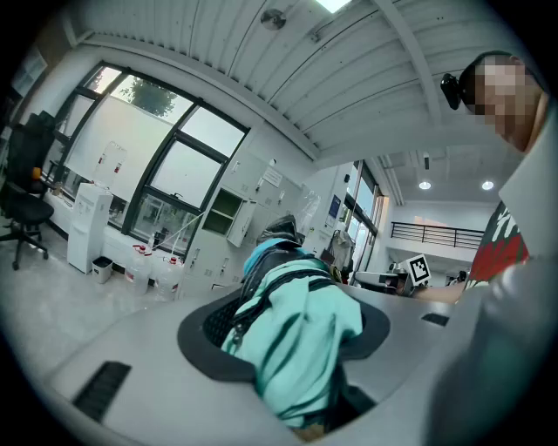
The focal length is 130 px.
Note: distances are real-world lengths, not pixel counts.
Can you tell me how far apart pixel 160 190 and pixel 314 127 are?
2.422 metres

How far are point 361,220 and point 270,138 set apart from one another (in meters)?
4.001

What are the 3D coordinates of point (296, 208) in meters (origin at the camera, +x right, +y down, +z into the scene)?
(0.224, -0.171, 1.757)

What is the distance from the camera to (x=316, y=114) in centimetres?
154.6

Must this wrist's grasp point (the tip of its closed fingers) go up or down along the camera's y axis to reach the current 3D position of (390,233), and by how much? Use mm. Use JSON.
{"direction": "down", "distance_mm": 586}

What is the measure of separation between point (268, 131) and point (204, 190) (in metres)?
1.311

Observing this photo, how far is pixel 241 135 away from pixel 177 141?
97.3 cm

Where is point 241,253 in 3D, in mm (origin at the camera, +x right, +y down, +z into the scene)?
(-402, 336, 1297)

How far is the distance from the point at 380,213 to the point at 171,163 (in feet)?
23.943

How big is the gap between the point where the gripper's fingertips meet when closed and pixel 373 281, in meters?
0.280

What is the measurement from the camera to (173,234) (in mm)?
1556

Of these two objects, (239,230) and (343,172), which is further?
(343,172)

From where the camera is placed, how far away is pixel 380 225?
518.0 centimetres

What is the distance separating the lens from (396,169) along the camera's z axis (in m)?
3.949

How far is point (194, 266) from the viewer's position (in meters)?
1.061

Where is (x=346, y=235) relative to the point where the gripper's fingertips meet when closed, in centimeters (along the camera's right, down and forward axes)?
(154.1, 28.4, 276.4)

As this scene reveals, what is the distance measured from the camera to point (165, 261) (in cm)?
107.2

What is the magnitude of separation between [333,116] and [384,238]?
5869 millimetres

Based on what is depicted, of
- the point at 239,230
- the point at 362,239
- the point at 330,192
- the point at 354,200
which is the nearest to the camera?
the point at 239,230

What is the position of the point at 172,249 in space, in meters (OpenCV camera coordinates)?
(-1.501, 0.395, 1.508)

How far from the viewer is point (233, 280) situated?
126.6cm

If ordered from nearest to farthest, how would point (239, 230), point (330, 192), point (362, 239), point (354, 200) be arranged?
1. point (239, 230)
2. point (330, 192)
3. point (354, 200)
4. point (362, 239)

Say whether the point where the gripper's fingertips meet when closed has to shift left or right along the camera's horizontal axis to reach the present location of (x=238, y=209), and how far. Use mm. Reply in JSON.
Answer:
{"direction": "left", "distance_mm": 421}

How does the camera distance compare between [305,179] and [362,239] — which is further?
[362,239]

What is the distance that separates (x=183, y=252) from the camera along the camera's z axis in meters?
1.593

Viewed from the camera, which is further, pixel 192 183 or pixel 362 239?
pixel 362 239

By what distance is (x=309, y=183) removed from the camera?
7.567 feet
